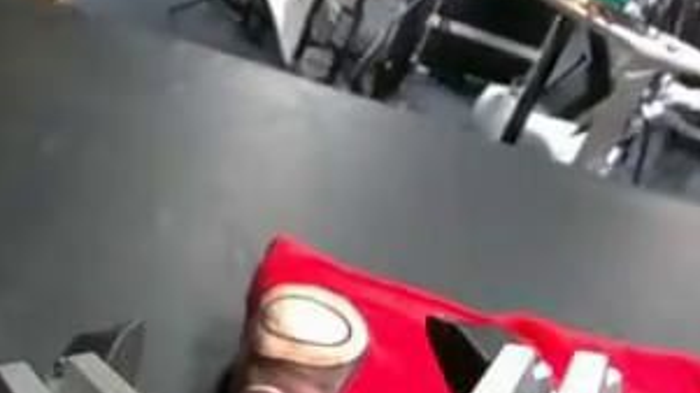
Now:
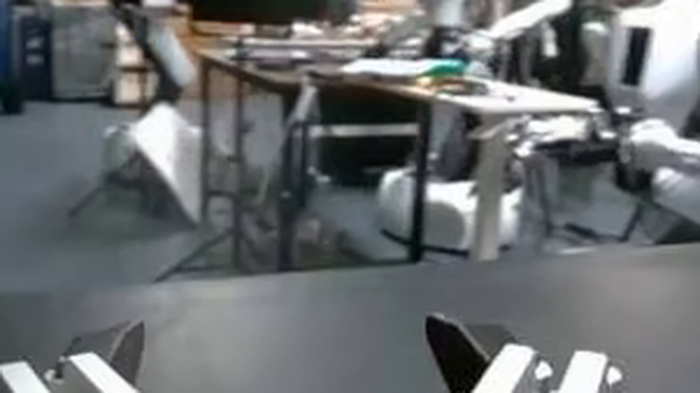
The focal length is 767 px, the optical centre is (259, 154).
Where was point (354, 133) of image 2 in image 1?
[470, 36]
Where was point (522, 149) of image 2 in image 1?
[650, 108]
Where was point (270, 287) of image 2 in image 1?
[407, 122]
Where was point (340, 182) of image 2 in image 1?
[438, 78]
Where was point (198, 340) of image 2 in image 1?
[326, 142]
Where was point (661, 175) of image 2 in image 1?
out of view
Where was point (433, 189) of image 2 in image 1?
[534, 118]
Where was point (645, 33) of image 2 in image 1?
out of view
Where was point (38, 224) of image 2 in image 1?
[134, 10]
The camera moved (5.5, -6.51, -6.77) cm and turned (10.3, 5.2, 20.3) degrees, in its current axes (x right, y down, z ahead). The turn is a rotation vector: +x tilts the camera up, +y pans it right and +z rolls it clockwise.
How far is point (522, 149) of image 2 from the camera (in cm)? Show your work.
Same point in image 1: (650, 108)
Lens distortion: small
With the camera's turn undone = (650, 108) rotated by (-10.3, -5.2, -20.3) degrees = (550, 128)
Disparity in x = 550 − 522 = 28 px
Pixels from centre = 550 − 259 = 291 px
Depth = (focal length × move right − pixels from centre × move ahead) / disparity = (767 × 5.5 − 291 × (-6.77)) / 28 = (4218.5 − (-1970.07)) / 28 = 6188.57 / 28 = 221.0 cm
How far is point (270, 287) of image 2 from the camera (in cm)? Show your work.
Same point in image 1: (407, 122)
Lens distortion: small
With the camera's turn undone = (407, 122) rotated by (-10.3, -5.2, -20.3) degrees = (342, 220)
Disparity in x = 342 − 270 = 72 px
Pixels from centre = 342 − 259 = 83 px
Depth = (focal length × move right − pixels from centre × move ahead) / disparity = (767 × 5.5 − 83 × (-6.77)) / 72 = (4218.5 − (-561.91)) / 72 = 4780.41 / 72 = 66.4 cm
